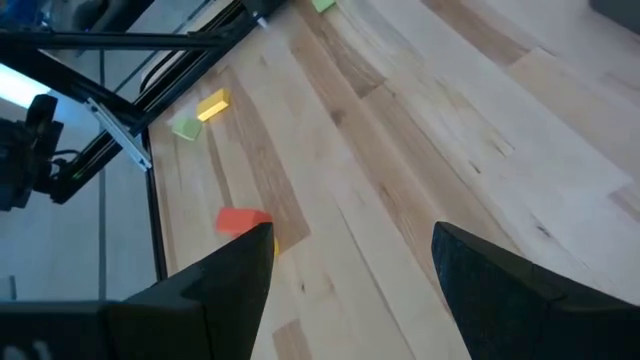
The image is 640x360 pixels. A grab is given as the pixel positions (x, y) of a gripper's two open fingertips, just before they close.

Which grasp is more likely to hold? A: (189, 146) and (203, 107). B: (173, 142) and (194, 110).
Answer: B

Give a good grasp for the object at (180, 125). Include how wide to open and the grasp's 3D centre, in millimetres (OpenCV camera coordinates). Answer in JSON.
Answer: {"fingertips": [[178, 140], [193, 114]], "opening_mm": 54, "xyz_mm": [-247, -98, 571]}

